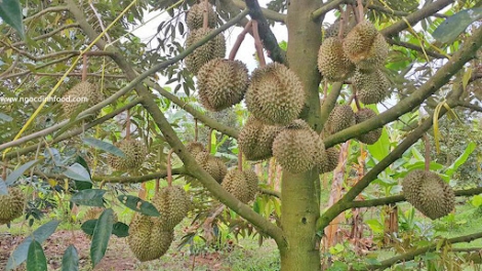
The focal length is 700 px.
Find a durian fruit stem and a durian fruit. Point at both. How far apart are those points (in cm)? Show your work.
Durian fruit stem: pixel (258, 43), depth: about 232.5 cm
Durian fruit: pixel (275, 94), depth: about 231.4 cm
Gap across the image: about 17.8 cm
Depth gap = 232.5 - 231.4 = 1.1 cm
Total distance = sqrt(gap across the image^2 + depth gap^2) = sqrt(17.8^2 + 1.1^2) = 17.8 cm
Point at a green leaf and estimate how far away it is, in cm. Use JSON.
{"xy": [102, 236], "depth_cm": 191.6}
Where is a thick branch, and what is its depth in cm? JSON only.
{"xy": [380, 167], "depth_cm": 276.4}
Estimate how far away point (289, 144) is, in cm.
242.3
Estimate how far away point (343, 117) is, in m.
3.096
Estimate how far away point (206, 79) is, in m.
2.417
